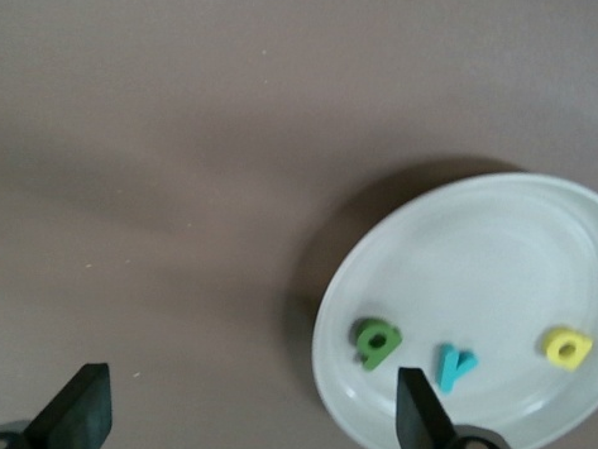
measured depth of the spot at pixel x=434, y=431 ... 11.7 centimeters
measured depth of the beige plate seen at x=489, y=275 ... 29.2 centimeters
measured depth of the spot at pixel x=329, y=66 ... 24.1 centimeters
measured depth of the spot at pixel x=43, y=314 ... 27.9 centimeters
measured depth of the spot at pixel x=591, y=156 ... 27.4 centimeters
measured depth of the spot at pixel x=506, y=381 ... 32.5 centimeters
